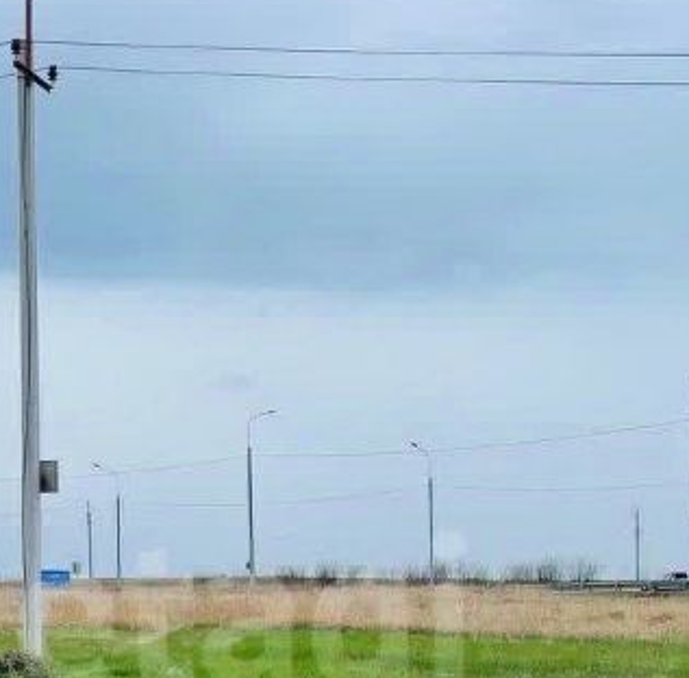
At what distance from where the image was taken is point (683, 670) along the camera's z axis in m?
23.6

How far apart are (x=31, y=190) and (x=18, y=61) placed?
1961mm

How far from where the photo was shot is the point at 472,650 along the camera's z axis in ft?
89.3

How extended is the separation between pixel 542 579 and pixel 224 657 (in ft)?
190

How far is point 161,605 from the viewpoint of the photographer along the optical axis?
125 feet

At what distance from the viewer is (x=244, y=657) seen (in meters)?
25.0

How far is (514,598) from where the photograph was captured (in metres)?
52.3

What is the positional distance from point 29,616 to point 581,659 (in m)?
10.7

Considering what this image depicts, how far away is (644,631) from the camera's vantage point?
1378 inches

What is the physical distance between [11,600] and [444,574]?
97.9 ft

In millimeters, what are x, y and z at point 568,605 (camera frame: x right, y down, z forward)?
(7430, 8919, 47272)

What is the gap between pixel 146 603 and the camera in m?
39.5

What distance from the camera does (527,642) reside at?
30.3 m

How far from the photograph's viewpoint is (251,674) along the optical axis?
21.3 meters

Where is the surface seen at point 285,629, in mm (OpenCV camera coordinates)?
(-1357, 6668, 31984)

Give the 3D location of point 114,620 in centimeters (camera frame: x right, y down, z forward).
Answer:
(-549, 672, 3294)

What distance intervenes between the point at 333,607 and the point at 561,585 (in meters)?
36.6
